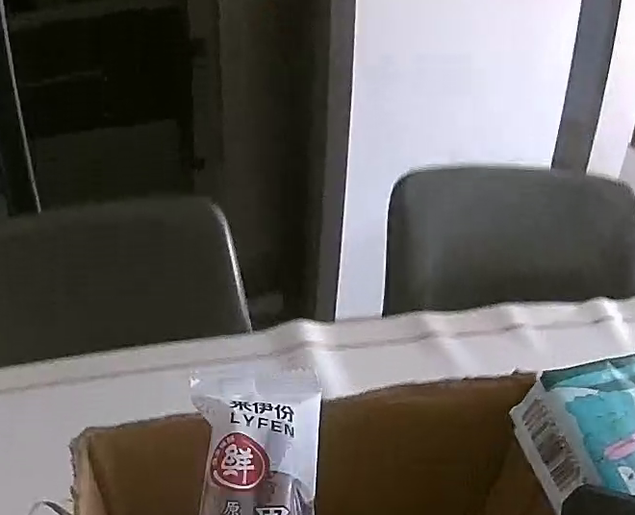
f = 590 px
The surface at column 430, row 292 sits 2.0 feet from the camera.
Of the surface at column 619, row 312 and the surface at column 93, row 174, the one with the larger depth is the surface at column 93, row 174.
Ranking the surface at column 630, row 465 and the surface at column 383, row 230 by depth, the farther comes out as the surface at column 383, row 230.
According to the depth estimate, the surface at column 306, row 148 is 5.0 feet from the camera.
